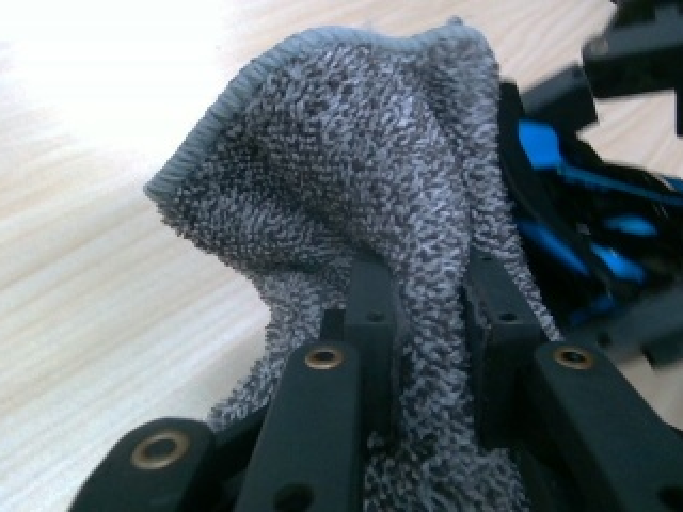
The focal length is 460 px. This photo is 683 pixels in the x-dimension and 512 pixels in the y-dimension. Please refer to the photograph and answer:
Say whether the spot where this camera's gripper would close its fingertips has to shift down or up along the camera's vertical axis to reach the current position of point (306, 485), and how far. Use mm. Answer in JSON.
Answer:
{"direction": "down", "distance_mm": 17}

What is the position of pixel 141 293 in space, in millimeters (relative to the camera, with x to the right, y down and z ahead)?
(-83, 16, 201)

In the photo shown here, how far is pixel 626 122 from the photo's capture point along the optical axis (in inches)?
12.51

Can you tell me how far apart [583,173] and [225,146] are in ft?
0.30

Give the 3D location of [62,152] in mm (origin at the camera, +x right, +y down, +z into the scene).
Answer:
(-132, -49, 231)

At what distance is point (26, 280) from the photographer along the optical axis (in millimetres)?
197

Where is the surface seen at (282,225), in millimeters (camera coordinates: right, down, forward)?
(-13, -7, 108)

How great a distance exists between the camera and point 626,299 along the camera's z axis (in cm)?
10.2

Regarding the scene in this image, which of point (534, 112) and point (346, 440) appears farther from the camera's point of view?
point (534, 112)

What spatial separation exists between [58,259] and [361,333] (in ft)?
0.58

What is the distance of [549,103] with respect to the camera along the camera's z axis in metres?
0.14

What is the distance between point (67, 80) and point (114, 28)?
0.05 meters

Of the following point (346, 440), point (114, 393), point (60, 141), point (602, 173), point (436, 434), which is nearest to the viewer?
point (346, 440)

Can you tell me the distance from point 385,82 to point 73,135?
0.20 meters

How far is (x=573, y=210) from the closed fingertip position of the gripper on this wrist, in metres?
0.05

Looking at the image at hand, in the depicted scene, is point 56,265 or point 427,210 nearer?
point 427,210

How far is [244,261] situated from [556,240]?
0.244 ft

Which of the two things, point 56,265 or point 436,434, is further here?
point 56,265

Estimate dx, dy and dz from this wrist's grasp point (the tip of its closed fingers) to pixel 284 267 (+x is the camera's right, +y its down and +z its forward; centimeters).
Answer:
(-3.2, -0.5, 0.5)

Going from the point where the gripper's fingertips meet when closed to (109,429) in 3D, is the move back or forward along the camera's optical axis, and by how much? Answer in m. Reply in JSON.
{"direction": "forward", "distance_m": 0.060}

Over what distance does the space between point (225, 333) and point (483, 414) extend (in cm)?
14.1

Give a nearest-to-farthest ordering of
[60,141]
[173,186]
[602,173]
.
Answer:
[173,186] → [602,173] → [60,141]

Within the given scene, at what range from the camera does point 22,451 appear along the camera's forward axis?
16.6 centimetres

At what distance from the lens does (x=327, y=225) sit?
0.10 m

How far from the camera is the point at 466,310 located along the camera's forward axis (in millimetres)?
83

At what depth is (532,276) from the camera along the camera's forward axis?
9.6 cm

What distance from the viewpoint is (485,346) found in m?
0.07
